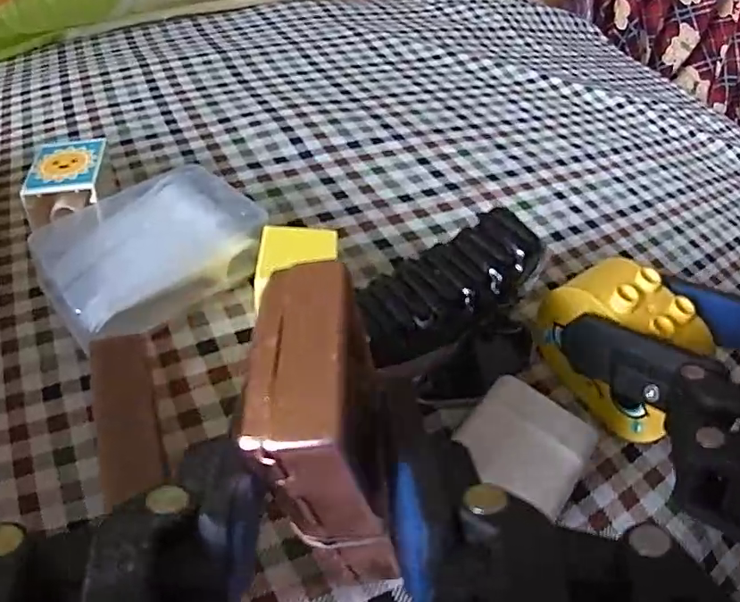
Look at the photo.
Compare the depth of the surface at (159, 284) and the surface at (72, 87). Which is farther? Return JSON. Answer: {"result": "surface at (72, 87)"}
If you measured from the camera, would the surface at (64, 220) or the surface at (357, 79) be closer? Return JSON. Answer: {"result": "surface at (64, 220)"}
how far apart the surface at (365, 505) and the surface at (633, 514)
[cm] Return JSON. Answer: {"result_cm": 10.2}
